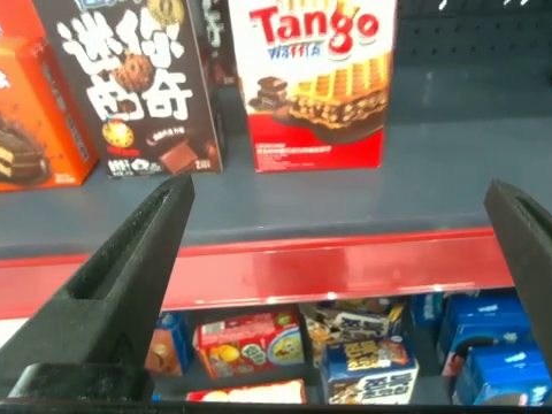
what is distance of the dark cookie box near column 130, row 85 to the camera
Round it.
25 cm.
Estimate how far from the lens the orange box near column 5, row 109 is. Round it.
26 cm.
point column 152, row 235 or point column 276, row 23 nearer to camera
Point column 152, row 235.
